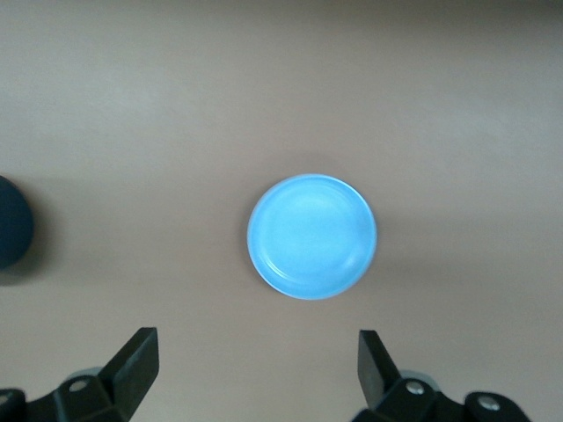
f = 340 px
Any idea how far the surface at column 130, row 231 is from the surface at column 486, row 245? Going straight from the surface at column 130, row 231 to the surface at column 486, row 245 covers 58.1 centimeters.
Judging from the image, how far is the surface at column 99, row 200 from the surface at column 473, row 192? The real-world distance between the surface at column 99, row 200 and the surface at column 473, row 192 is approximately 59.6 centimeters.
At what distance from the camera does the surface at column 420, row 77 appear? The range from the camera to the surface at column 420, row 77 is 51.7 centimeters.
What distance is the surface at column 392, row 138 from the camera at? Looking through the camera, the surface at column 392, row 138 is about 53.0 centimeters away.
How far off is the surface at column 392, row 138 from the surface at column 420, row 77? The actual distance between the surface at column 420, row 77 and the surface at column 392, row 138 is close to 10.0 centimeters.
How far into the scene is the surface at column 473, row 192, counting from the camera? Measured from the camera, the surface at column 473, row 192 is 54.9 centimeters away.
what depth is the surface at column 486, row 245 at The distance between the lens and the surface at column 486, row 245 is 56.4 centimeters.
